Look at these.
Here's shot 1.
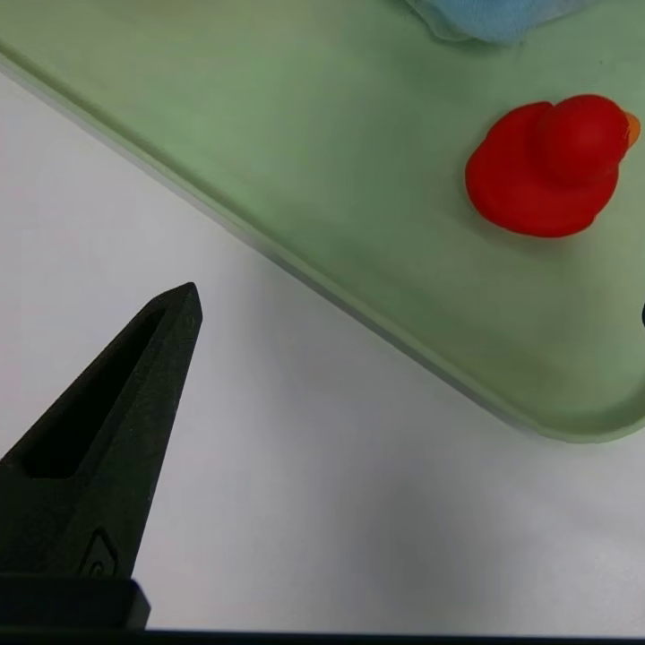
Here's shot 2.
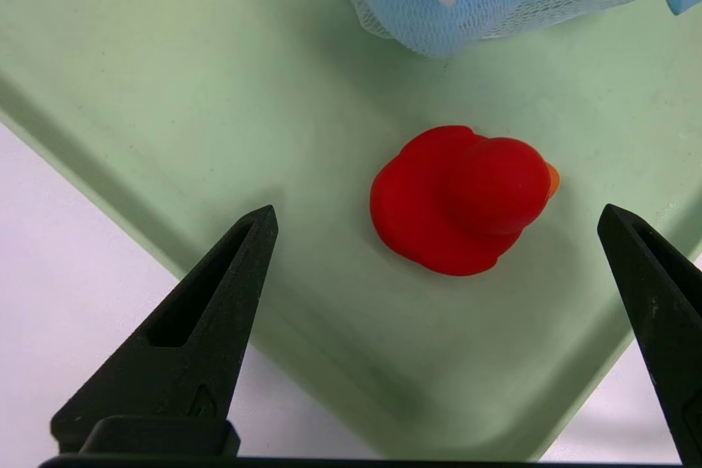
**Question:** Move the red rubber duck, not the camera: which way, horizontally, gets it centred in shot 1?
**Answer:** Left

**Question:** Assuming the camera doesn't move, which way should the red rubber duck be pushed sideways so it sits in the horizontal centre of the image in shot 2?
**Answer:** Left

